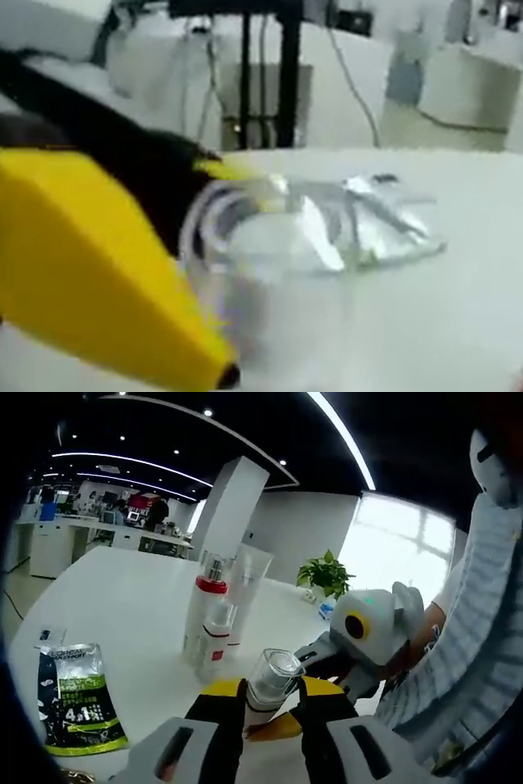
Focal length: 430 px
Query: Please estimate how far pixel column 328, row 134 lies from pixel column 521, row 116. Measure in metres. Tell me briefly.
Result: Best guess: 1.45 metres.
Query: Depth to pixel column 501, row 97, please. Measure in metres. Tell me briefly.
Result: Approximately 3.10 metres.
Query: Pixel column 67, row 161 and pixel column 412, row 124: distance in metres? Tell me briefly.
Result: Around 3.51 metres, point to point.
Query: In three-dimensional space, how far apart are pixel column 411, row 358 and pixel column 501, row 97 in metres? Tell me briefly.
Result: Best guess: 3.61 metres.
Query: camera to pixel column 328, row 134 distance pls
Measure in metres. Tell me briefly.
Result: Estimated at 2.08 metres.
Query: Could you estimate how far pixel column 412, row 124 is from the camera in metres? Tell me briefly.
Result: Estimated at 3.29 metres.
